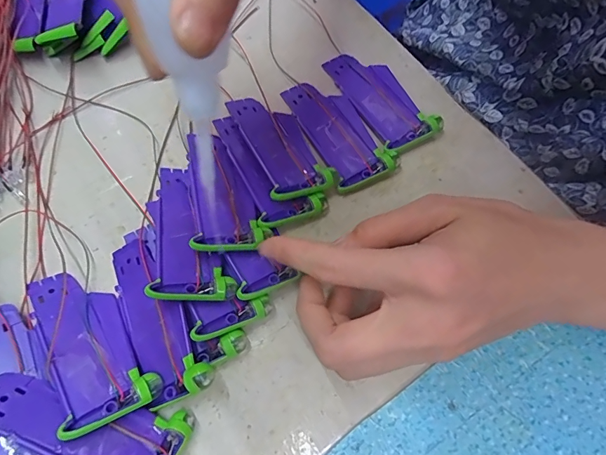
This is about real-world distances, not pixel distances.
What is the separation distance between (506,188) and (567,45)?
0.417ft

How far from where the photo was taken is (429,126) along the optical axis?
260 millimetres

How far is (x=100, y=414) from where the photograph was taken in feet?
0.574

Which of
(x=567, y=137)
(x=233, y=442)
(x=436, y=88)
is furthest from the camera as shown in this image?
(x=567, y=137)

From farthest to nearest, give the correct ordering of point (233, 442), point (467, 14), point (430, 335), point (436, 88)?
point (467, 14) > point (436, 88) > point (233, 442) > point (430, 335)

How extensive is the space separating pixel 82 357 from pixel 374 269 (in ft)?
0.483

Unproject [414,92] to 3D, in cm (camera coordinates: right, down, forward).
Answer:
(7.9, -9.6, 28.4)

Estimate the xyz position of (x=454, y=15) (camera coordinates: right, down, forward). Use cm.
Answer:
(15.6, -22.0, 41.6)

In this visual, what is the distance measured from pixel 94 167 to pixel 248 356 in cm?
15.4

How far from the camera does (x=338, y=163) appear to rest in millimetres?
254

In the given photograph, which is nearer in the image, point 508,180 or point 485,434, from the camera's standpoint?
point 485,434

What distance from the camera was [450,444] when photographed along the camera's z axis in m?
0.194

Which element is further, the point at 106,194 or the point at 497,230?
the point at 106,194

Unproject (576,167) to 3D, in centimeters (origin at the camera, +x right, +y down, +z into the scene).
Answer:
(24.6, -5.4, 36.6)

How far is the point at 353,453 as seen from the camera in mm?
191

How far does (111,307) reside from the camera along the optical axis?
21.1 centimetres

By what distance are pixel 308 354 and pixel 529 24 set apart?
1.085 feet

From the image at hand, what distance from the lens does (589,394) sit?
203mm

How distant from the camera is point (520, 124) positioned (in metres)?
0.366

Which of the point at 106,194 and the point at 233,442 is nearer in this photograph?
the point at 233,442

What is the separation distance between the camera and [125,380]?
0.615 feet

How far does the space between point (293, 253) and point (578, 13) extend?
0.272 metres

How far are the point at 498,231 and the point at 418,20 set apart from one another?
1.235 feet
